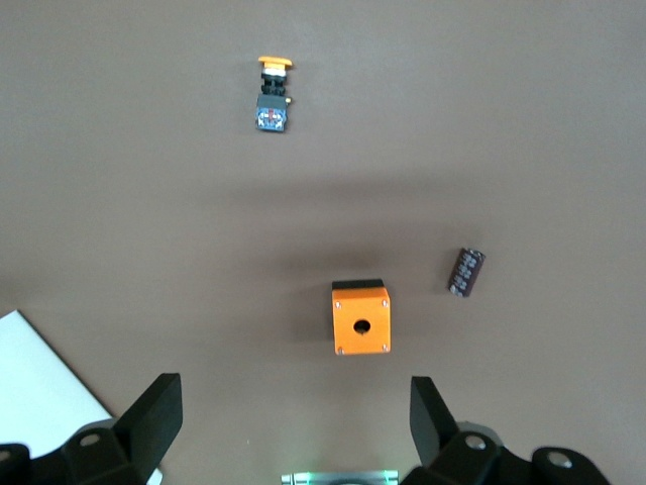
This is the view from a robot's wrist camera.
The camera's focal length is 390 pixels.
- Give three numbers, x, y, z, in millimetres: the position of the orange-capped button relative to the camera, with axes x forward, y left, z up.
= (451, 60, 172)
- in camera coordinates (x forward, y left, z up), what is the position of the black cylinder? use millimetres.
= (521, -189, -39)
